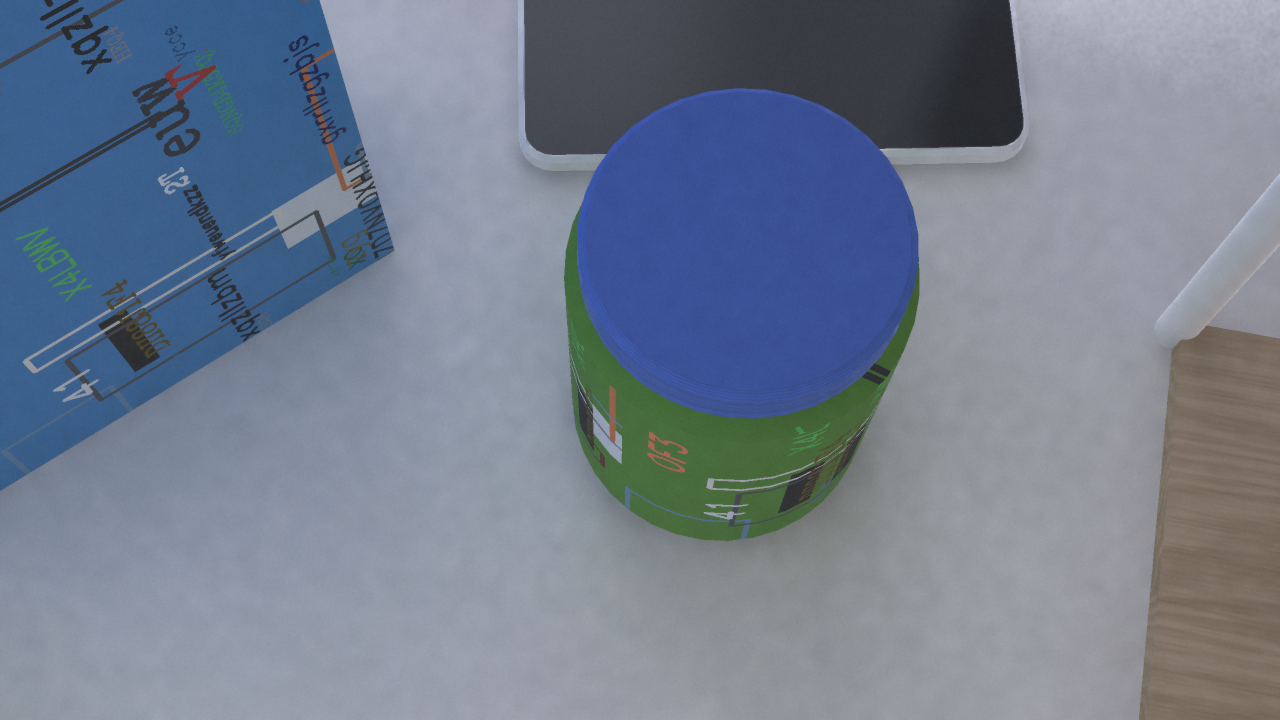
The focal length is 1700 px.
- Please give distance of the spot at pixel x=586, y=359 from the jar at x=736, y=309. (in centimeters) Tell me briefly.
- ~4.1 centimetres
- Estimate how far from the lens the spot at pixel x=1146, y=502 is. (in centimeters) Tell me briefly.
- 47.2 centimetres, roughly.
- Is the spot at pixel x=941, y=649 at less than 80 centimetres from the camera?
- Yes
